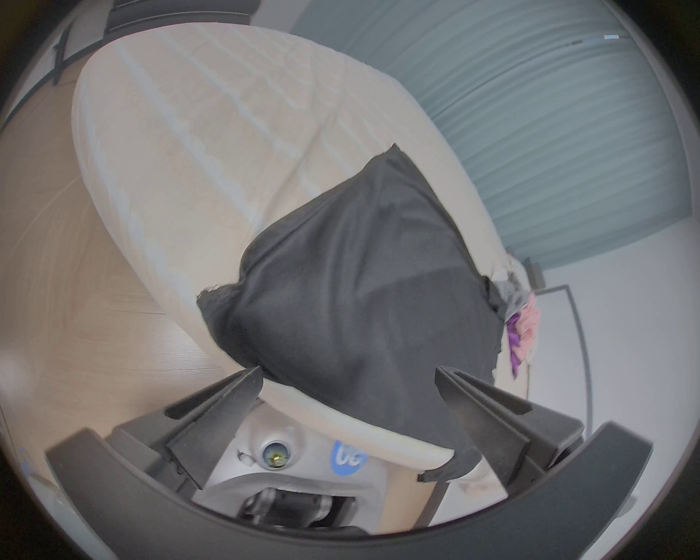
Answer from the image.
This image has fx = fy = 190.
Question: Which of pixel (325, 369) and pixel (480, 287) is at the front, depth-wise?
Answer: pixel (325, 369)

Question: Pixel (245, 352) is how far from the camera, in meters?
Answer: 0.111

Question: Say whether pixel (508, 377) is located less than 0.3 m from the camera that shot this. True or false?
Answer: False.

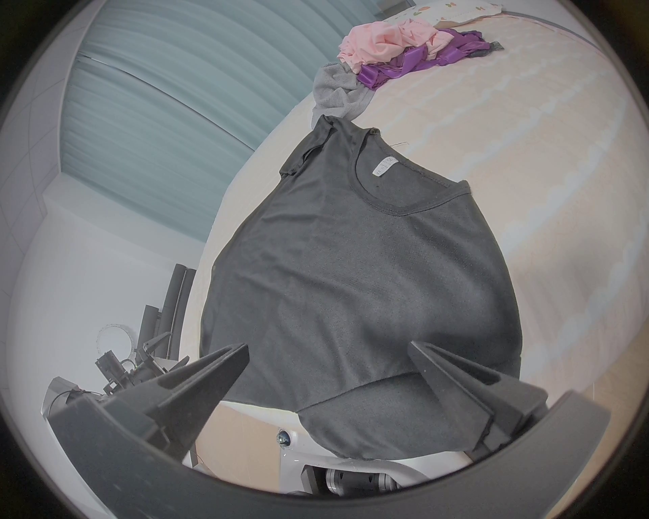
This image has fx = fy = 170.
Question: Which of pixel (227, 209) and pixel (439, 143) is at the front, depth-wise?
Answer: pixel (439, 143)

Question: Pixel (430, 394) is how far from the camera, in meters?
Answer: 0.084

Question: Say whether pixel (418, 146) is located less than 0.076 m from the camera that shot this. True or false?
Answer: False.

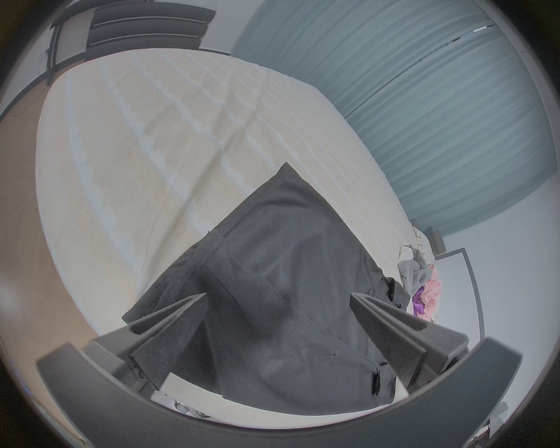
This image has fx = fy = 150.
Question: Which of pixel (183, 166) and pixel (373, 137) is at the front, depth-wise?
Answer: pixel (183, 166)

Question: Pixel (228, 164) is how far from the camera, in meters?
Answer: 0.190

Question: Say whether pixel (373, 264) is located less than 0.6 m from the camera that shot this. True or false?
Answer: True.

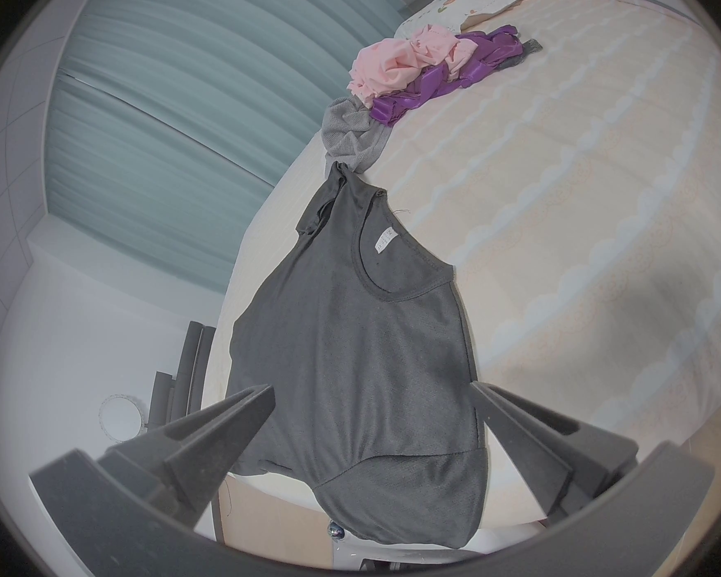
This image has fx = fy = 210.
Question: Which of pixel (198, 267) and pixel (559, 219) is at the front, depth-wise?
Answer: pixel (559, 219)

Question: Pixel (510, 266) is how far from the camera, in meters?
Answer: 0.134

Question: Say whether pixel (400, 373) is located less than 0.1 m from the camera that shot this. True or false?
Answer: False.

